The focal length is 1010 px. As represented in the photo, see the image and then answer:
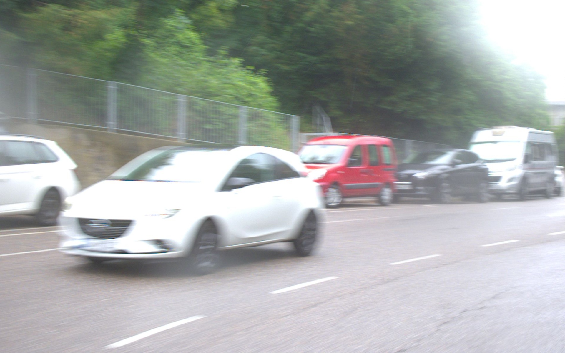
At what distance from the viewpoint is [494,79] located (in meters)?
40.8

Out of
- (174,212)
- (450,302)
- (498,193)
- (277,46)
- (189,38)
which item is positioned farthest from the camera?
(277,46)

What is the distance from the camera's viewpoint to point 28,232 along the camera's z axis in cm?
1483

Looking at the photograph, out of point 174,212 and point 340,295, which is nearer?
point 340,295

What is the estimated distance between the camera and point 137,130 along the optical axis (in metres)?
25.2

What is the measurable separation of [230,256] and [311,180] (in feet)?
7.19

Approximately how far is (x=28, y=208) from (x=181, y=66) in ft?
47.6

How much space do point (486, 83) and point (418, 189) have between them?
16.2m

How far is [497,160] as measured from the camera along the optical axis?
1291 inches

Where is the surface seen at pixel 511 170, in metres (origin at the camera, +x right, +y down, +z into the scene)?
(7.43, -0.09, 32.44)

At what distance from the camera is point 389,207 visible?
22.9 meters

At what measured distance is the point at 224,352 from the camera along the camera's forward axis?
283 inches

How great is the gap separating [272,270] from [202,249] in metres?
0.89

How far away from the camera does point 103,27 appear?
20.1 metres

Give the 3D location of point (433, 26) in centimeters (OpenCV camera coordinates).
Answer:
(516, -493, 3407)

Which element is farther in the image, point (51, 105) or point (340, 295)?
point (51, 105)

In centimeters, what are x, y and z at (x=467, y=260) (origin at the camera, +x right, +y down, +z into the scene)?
(239, 112, 1294)

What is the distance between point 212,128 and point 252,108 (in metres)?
1.23

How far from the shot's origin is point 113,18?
20.0 metres

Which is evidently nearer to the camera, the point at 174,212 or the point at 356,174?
the point at 174,212

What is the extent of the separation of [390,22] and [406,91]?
3.00m

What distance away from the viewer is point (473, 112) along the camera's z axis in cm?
4050

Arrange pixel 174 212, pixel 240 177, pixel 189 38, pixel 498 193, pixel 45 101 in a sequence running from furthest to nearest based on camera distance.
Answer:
pixel 189 38
pixel 498 193
pixel 45 101
pixel 240 177
pixel 174 212
